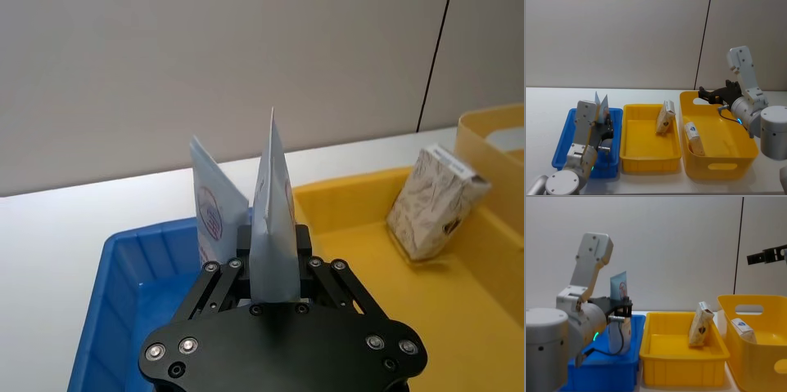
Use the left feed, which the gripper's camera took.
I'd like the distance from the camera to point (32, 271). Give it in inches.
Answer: In this image, the depth of point (32, 271) is roughly 13.7 inches.
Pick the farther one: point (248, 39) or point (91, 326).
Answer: Between point (248, 39) and point (91, 326), the one lying at greater depth is point (248, 39).
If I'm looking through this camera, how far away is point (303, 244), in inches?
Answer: In this image, the depth of point (303, 244) is roughly 6.3 inches.
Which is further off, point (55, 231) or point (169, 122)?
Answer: Between point (55, 231) and point (169, 122), the more distant from the lens is point (169, 122).
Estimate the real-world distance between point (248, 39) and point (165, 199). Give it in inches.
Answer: Between point (248, 39) and point (165, 199), the distance is 9.5 inches.
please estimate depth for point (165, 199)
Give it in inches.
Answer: The photo places point (165, 199) at a depth of 17.5 inches.
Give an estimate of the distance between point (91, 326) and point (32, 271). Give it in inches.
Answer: Point (91, 326) and point (32, 271) sit about 6.8 inches from each other.
